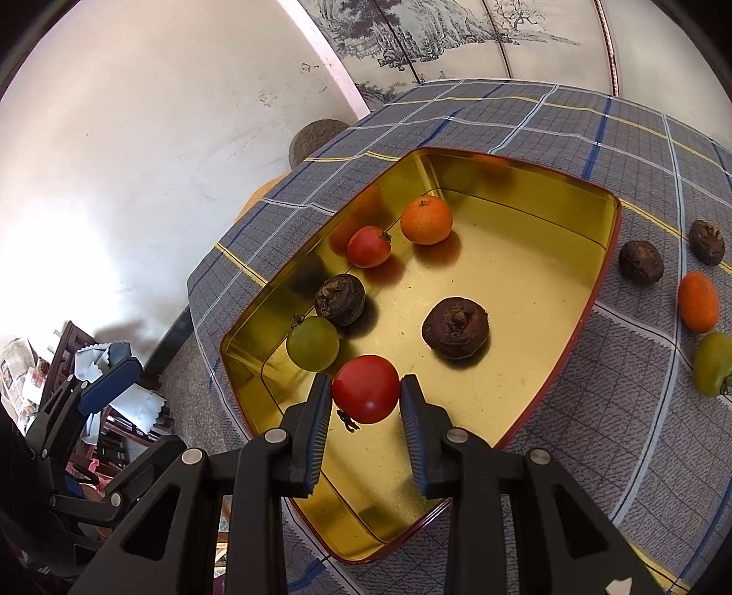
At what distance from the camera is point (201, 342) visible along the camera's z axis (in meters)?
0.30

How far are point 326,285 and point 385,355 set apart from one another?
0.06 metres

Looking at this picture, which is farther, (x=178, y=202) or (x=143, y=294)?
(x=143, y=294)

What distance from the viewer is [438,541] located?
10.6 cm

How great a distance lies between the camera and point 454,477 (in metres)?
0.07

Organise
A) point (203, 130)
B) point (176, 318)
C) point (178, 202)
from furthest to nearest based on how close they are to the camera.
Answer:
point (176, 318)
point (178, 202)
point (203, 130)

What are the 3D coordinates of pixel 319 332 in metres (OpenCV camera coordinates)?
(-0.028, 0.014, 0.177)

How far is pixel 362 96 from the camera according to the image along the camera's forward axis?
137.0 centimetres

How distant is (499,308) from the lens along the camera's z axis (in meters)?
0.16

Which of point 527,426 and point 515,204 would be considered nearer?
point 527,426

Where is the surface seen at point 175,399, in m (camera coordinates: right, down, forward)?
(-1.116, 0.523, 1.337)

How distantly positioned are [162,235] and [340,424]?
1.64 meters

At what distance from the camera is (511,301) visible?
15.9 centimetres

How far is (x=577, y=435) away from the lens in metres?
0.10

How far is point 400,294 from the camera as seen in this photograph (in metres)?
0.20

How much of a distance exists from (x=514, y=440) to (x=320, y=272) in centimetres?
18.0

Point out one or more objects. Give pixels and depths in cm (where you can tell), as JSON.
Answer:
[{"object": "small red tomato", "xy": [368, 246], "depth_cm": 20.7}, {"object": "green fruit", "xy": [713, 364]}, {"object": "orange fruit", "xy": [697, 301]}]
